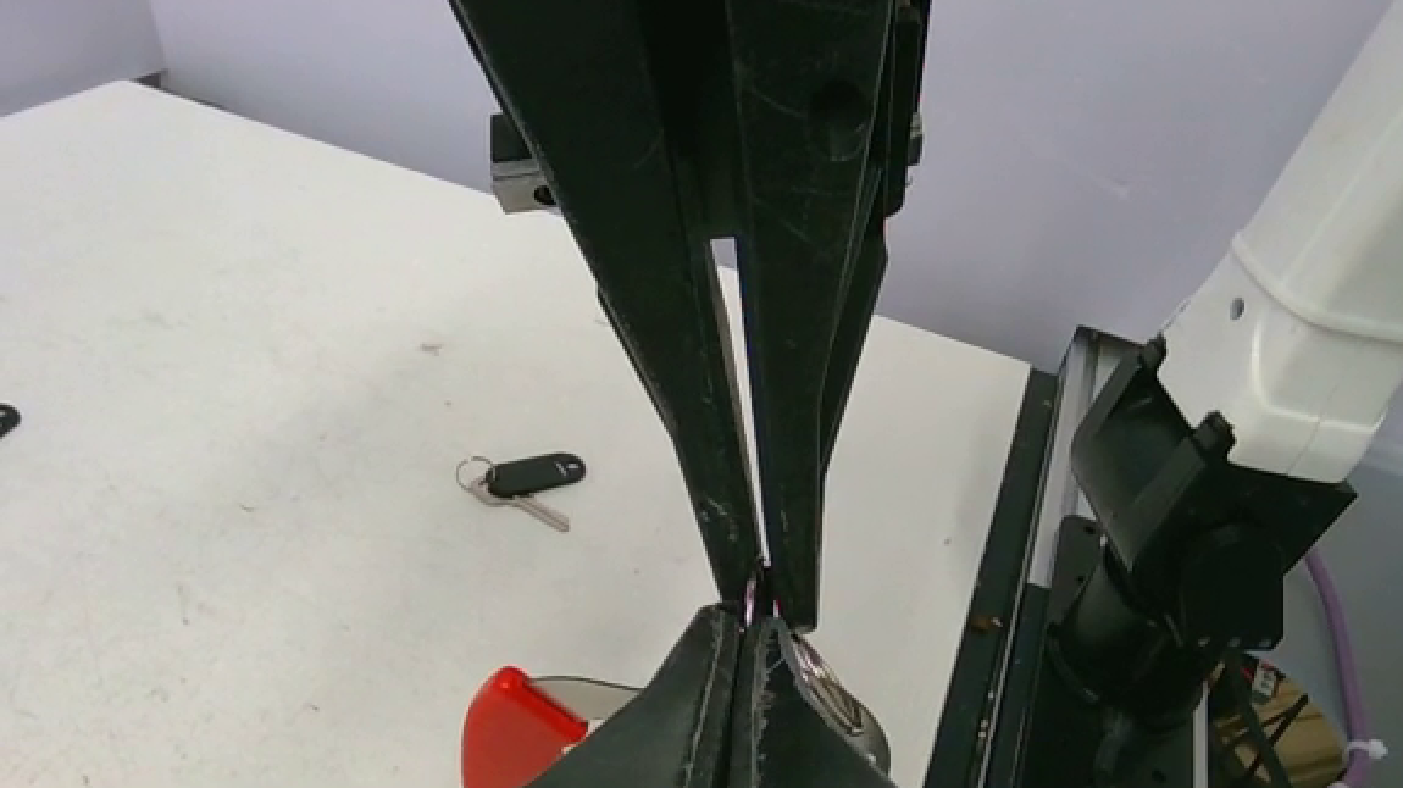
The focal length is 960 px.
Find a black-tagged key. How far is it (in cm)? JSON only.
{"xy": [523, 476], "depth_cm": 45.6}
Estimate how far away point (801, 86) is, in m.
0.110
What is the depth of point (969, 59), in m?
0.566
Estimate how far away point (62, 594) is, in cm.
37.0
